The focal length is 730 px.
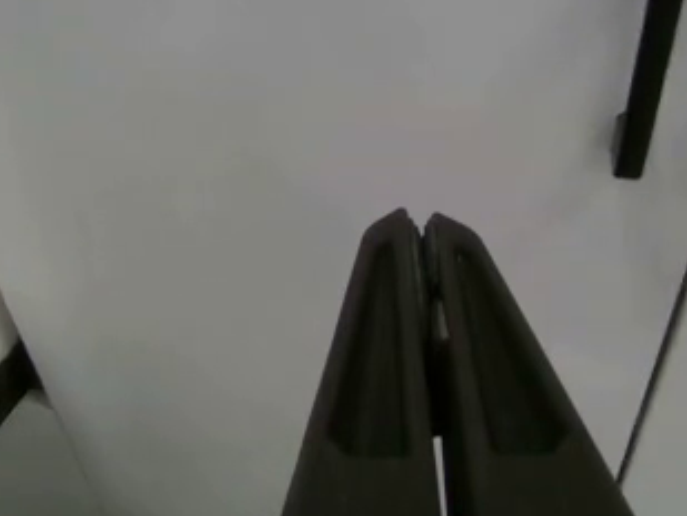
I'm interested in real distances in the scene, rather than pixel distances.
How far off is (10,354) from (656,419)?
40.1cm

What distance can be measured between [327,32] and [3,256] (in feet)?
0.840

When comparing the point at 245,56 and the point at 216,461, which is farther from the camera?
the point at 216,461

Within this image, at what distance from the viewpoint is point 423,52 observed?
0.279 m

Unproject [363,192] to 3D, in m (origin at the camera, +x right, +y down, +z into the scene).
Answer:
(0.011, -0.029, 0.328)

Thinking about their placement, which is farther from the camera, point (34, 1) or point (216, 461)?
point (216, 461)

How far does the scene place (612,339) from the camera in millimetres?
343

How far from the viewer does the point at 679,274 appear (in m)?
0.311

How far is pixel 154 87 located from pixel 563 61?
175 millimetres

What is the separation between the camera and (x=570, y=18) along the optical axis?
0.256 meters

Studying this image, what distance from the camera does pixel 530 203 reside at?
0.308 m

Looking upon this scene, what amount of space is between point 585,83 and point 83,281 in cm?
29.5

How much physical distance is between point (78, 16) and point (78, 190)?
9.7 centimetres

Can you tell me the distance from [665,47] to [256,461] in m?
0.366

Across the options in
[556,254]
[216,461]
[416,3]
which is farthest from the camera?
[216,461]

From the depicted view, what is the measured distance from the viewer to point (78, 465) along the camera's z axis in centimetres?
56.4

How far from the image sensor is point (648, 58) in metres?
0.237

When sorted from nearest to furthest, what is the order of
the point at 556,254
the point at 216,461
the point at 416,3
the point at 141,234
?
1. the point at 416,3
2. the point at 556,254
3. the point at 141,234
4. the point at 216,461

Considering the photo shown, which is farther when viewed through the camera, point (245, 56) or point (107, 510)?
point (107, 510)

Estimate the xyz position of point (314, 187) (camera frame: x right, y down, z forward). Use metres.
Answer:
(-0.011, -0.032, 0.334)

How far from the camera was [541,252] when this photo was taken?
12.68 inches

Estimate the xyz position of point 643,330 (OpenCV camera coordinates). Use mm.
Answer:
(142, 34, 334)

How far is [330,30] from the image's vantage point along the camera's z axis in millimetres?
285
